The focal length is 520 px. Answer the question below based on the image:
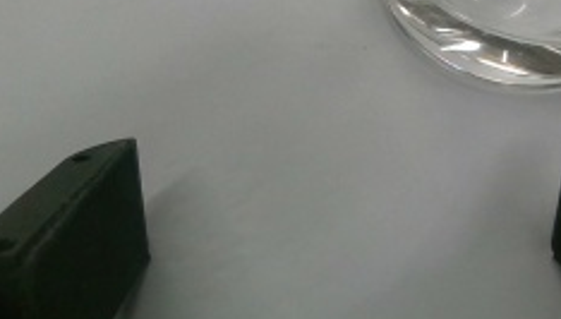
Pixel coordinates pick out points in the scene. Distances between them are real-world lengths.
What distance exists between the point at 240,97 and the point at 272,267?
4.0 centimetres

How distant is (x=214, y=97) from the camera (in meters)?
0.122

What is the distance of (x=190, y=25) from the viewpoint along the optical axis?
0.131 m

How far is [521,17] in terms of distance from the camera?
125 mm

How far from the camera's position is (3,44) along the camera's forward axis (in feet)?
0.426

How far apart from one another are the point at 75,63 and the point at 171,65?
0.023 meters

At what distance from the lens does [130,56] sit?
12.8 cm

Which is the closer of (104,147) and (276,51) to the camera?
(104,147)

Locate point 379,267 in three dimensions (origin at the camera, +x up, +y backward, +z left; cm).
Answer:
(-2.1, -10.4, -2.0)

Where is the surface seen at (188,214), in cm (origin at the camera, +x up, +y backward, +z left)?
(-1.1, -11.0, 1.9)

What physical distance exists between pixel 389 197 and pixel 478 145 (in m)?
0.024

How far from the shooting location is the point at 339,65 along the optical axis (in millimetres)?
124

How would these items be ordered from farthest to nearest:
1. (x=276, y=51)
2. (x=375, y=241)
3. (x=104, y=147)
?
(x=276, y=51), (x=375, y=241), (x=104, y=147)

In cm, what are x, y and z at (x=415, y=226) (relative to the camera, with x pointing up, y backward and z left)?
(-1.4, -10.7, -2.8)

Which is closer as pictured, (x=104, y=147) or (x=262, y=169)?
(x=104, y=147)

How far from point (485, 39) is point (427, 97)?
0.019 meters

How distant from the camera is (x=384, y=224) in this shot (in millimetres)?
108

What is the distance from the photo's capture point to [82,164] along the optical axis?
80 millimetres

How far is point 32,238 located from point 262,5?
0.293 feet

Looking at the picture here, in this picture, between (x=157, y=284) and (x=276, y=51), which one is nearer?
(x=157, y=284)

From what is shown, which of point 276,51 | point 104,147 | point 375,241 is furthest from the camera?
point 276,51

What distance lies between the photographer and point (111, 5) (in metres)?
0.134

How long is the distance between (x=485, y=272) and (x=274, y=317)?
0.043 meters
